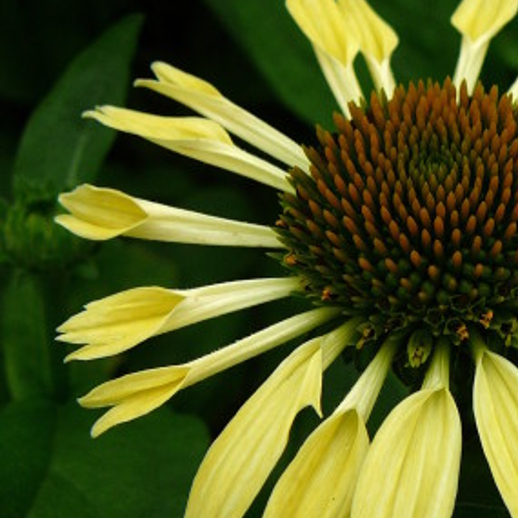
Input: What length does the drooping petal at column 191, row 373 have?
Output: 3.0 centimetres.
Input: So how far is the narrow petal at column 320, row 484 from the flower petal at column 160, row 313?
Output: 3.1 centimetres.
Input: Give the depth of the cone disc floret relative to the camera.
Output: 21.5 centimetres.
